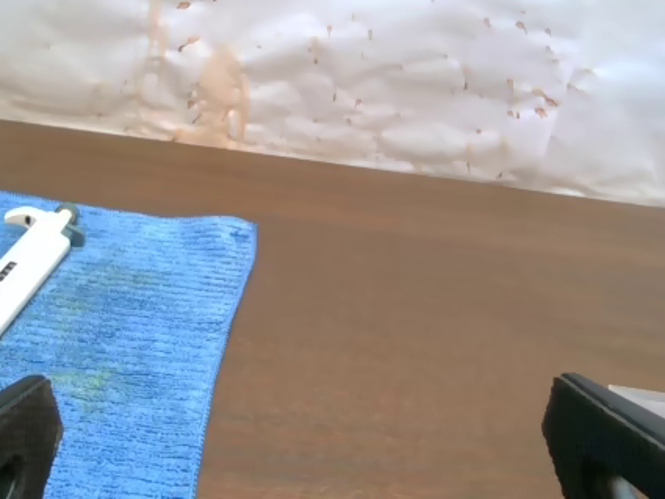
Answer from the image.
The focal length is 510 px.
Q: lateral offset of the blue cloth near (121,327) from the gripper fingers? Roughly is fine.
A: 5 in to the left
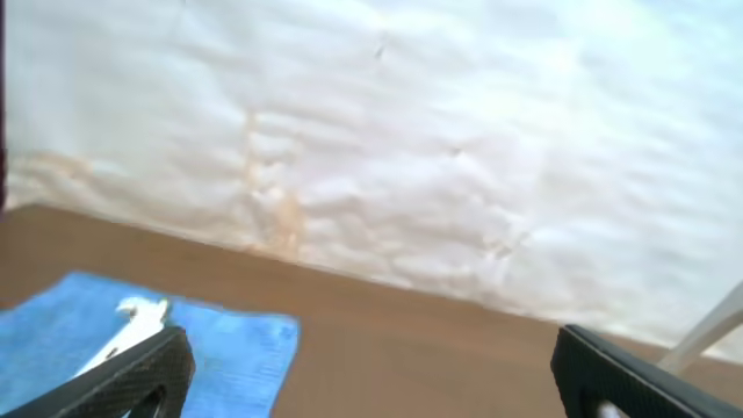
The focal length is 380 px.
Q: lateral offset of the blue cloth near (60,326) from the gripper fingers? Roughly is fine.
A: 13 in to the left
